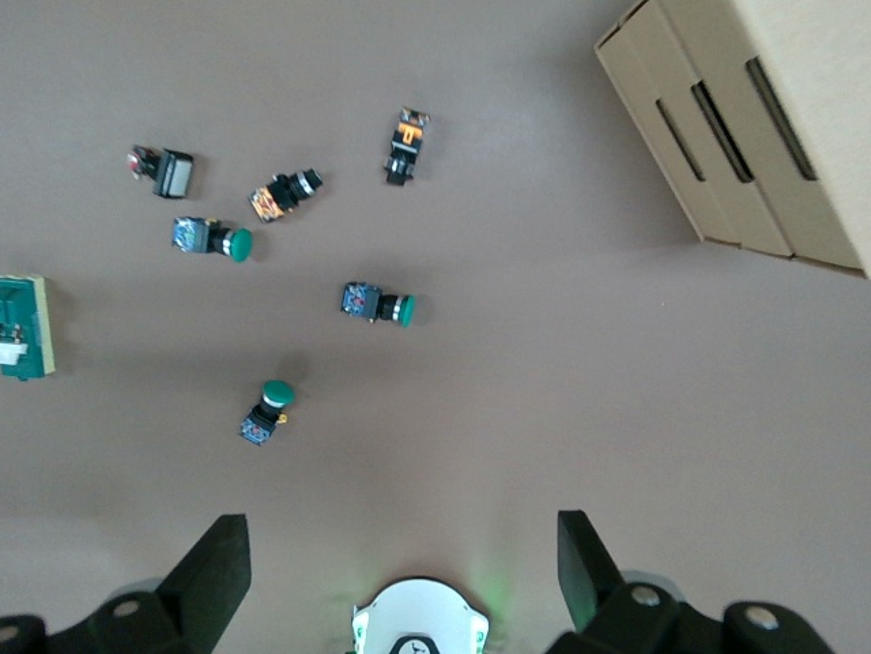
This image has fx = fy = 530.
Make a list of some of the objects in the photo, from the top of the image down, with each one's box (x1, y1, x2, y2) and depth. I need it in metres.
small toy robot: [384, 108, 430, 185]; 0.538 m
small toy robot: [127, 146, 193, 199]; 0.557 m
small toy robot: [249, 169, 323, 223]; 0.567 m
small toy robot: [173, 217, 253, 263]; 0.576 m
teal box: [0, 277, 54, 380]; 0.612 m
small toy robot: [342, 282, 415, 327]; 0.591 m
small toy robot: [240, 380, 295, 446]; 0.635 m

